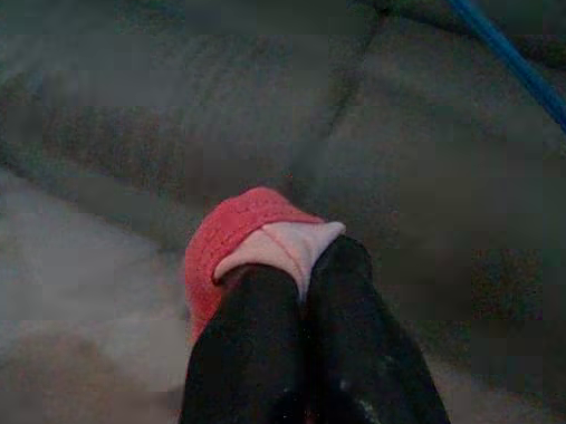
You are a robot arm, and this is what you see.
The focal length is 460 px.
Give the depth of the spot at pixel x=145, y=60 relative to the camera. Report lengths in inches. No need to be exact. Answer: Around 21 in
Distance from camera: which is greater, the spot at pixel x=517, y=246 or the spot at pixel x=194, y=358? Answer: The spot at pixel x=517, y=246
As seen in the photo, which lies farther from the camera: the spot at pixel x=181, y=123 or the spot at pixel x=228, y=231? Answer: The spot at pixel x=181, y=123
Not the pixel distance, the real one: how far is the spot at pixel x=145, y=60 from the spot at pixel x=228, y=231 (inches)? No need to be exact. Answer: Around 19 in
How far does the camera sit from the spot at pixel x=323, y=288 (inches)? No need to be exact. Answer: Around 3 in
the depth at the spot at pixel x=331, y=271 (inches)? No need to be exact. Answer: Around 3 in
The spot at pixel x=181, y=123 from the spot at pixel x=331, y=271, distance (inches)? No need to be exact. Answer: Around 18 in
